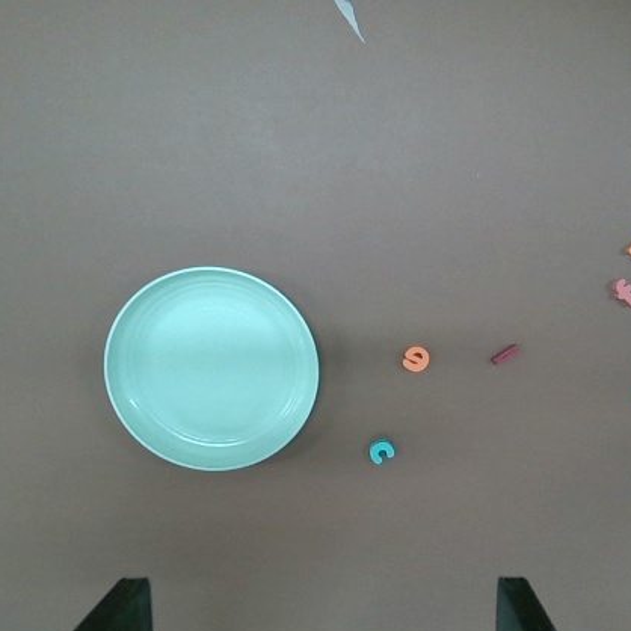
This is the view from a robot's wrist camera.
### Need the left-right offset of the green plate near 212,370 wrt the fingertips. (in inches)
Left: 5.4 in

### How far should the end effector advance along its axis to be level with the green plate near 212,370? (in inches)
16.2 in

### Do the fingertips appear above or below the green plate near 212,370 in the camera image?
Below

